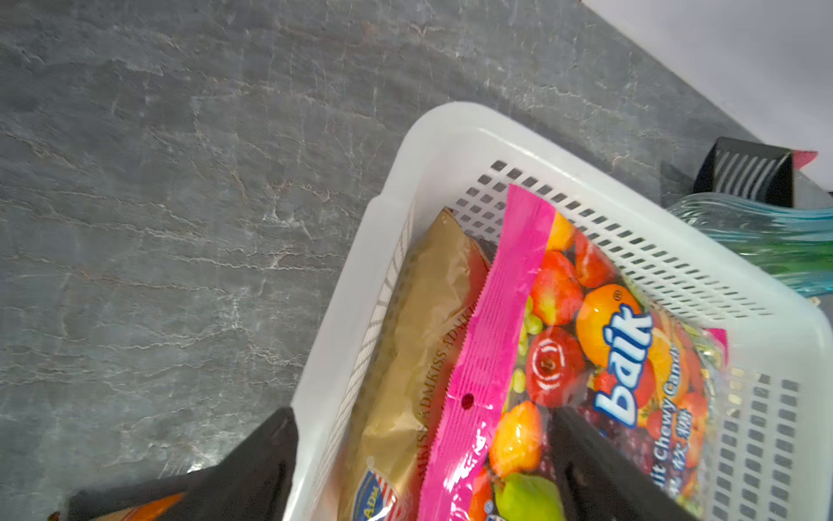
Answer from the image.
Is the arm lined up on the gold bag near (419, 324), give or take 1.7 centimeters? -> no
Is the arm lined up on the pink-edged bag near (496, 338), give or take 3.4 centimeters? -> no
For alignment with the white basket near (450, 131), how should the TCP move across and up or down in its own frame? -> 1.5 centimeters to the right / 7.5 centimeters up
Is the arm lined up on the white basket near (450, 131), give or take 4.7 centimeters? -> no
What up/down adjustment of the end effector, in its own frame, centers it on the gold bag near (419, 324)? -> 2.9 centimeters down
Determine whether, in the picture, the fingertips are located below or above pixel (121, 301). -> below
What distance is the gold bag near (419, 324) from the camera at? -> about 18.1 centimeters
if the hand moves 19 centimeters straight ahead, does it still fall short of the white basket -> no
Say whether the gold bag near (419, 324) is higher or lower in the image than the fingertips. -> higher
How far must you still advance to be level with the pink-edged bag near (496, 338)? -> about 5.9 centimeters
